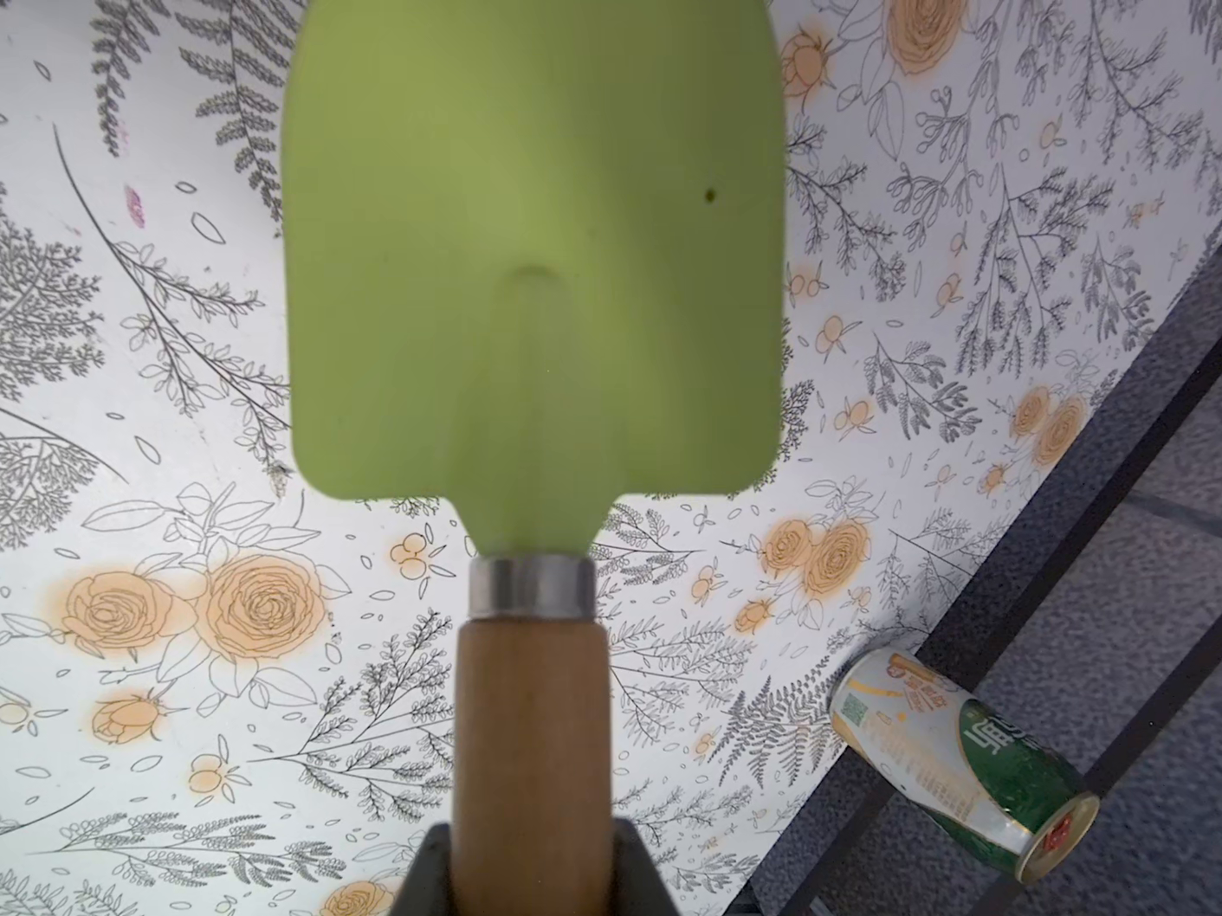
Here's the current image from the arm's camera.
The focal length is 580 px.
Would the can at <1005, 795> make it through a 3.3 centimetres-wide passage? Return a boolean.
false
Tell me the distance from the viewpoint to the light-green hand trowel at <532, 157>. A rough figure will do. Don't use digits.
seven centimetres
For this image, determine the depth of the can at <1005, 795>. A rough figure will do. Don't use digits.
twenty-eight centimetres
